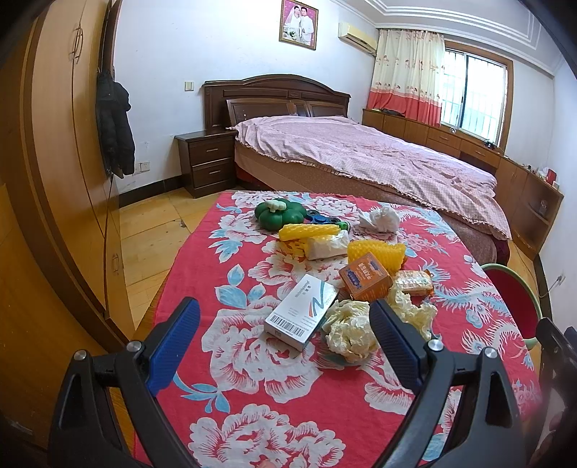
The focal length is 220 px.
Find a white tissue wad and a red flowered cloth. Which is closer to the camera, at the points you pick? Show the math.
White tissue wad: at (381, 218), depth ~ 38.3 cm
Red flowered cloth: at (274, 392), depth ~ 17.1 cm
Comparison: 17.1 < 38.3
Closer to the camera: red flowered cloth
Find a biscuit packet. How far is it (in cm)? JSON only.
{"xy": [413, 283], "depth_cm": 26.3}
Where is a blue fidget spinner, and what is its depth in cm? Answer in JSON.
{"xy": [321, 218], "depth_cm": 41.6}
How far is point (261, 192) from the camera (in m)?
0.524
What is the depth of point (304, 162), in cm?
120.3
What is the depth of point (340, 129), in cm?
198.5
